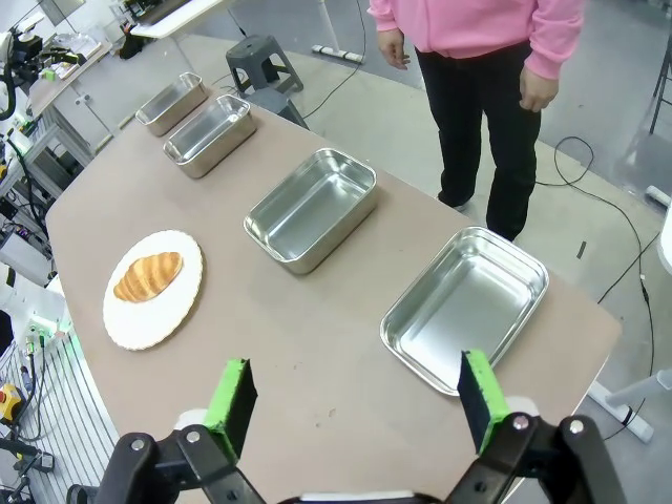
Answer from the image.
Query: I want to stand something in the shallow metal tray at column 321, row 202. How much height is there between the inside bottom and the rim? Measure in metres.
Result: 0.052 meters
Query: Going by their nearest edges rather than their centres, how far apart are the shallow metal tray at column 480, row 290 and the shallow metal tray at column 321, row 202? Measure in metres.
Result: 0.126 meters
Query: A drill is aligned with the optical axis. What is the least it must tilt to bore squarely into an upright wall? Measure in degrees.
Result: 56°
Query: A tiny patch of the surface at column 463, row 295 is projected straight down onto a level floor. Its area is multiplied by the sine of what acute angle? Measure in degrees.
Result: 88°
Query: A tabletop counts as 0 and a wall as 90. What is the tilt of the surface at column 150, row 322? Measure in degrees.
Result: 6°
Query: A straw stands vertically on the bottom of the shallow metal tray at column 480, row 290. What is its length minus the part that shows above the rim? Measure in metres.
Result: 0.051 meters
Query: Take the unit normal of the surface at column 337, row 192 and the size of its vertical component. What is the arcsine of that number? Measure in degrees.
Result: 87°
